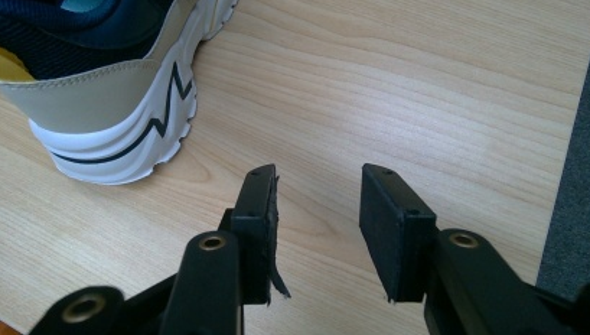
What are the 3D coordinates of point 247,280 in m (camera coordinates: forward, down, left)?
(0.077, 0.028, 0.012)

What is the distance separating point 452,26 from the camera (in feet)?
0.673

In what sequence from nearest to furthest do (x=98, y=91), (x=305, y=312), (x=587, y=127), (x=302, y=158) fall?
(x=98, y=91)
(x=305, y=312)
(x=302, y=158)
(x=587, y=127)

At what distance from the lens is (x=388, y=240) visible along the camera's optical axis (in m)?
0.080

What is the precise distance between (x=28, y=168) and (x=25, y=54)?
0.382ft

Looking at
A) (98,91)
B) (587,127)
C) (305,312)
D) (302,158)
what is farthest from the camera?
(587,127)

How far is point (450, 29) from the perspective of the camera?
205 millimetres

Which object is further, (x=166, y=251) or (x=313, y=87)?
(x=313, y=87)

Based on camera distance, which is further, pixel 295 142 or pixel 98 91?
pixel 295 142

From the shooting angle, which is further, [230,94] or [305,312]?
[230,94]

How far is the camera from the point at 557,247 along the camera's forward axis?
766 millimetres

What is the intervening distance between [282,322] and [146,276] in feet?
0.261

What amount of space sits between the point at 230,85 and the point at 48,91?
0.326ft

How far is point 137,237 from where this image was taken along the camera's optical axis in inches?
7.11

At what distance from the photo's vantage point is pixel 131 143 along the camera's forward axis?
0.165 metres

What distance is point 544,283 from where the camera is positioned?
75.2cm

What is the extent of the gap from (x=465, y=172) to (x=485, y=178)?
11mm

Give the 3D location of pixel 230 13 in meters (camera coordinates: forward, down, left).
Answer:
(0.219, -0.108, 0.045)

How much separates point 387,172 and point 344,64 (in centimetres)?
12.5

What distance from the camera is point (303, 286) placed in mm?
166

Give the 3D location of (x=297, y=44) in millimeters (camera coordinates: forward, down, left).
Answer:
(210, -83, -2)

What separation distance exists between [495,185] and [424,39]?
10.2 centimetres

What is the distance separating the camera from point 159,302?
0.065m
